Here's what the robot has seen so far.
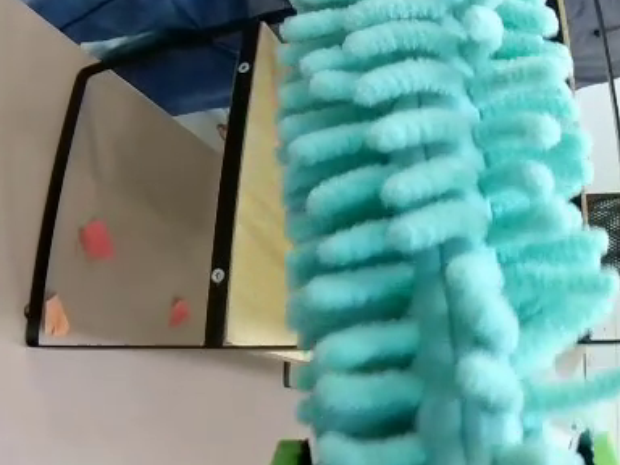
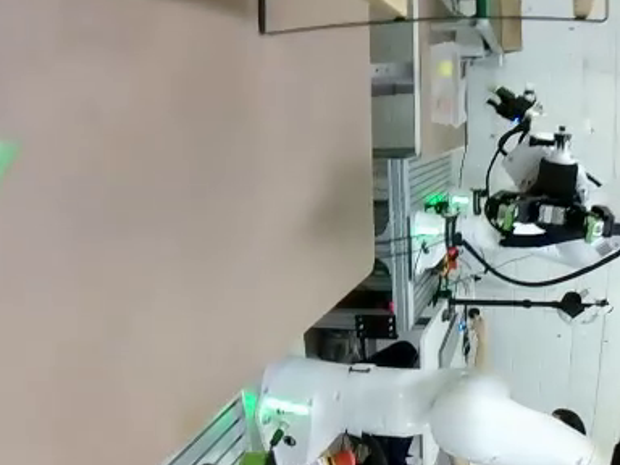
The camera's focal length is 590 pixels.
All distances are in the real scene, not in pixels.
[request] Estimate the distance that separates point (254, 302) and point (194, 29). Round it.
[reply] 0.29 m
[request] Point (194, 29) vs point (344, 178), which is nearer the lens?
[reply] point (194, 29)
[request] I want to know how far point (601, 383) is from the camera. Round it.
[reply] 3.33 m
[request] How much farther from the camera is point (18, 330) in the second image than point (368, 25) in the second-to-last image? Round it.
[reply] 0.22 m
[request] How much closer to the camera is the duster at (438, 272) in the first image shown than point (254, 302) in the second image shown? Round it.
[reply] 0.53 m
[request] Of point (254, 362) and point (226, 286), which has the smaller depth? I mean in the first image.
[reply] point (226, 286)
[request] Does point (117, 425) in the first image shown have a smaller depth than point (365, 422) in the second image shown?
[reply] yes
